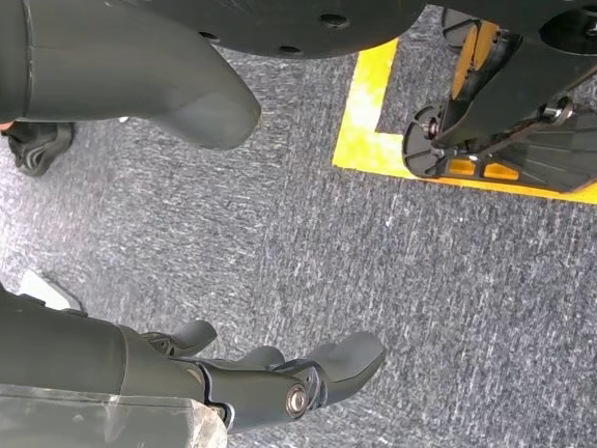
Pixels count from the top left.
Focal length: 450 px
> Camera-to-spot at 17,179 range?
1515 mm
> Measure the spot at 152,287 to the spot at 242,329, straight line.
290 mm
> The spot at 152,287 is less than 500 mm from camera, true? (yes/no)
No
